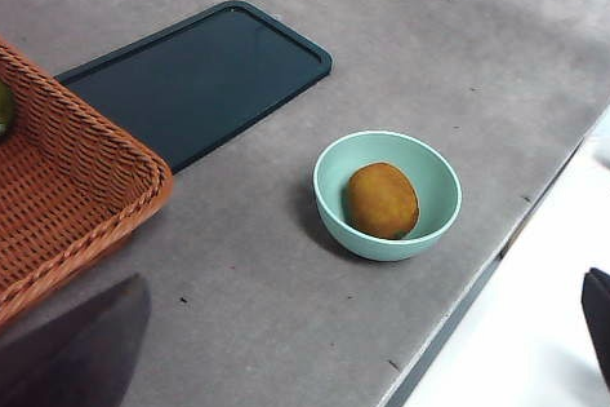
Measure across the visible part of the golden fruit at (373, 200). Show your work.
Physical size ≈ 5.8 cm
Edge pixels: (346, 200), (417, 200)
Size in pixels = 417 - 346 = 71 px
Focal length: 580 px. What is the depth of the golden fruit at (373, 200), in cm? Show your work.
Depth = focal length · physical size / size in pixels = 580 · 5.8 / 71 = 47.4 cm
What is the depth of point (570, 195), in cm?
56.6
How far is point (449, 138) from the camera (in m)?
0.599
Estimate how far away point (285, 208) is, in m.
0.501
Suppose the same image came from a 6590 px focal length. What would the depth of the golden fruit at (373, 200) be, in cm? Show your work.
Depth = focal length · physical size / size in pixels = 6590 · 5.8 / 71 = 538.3 cm
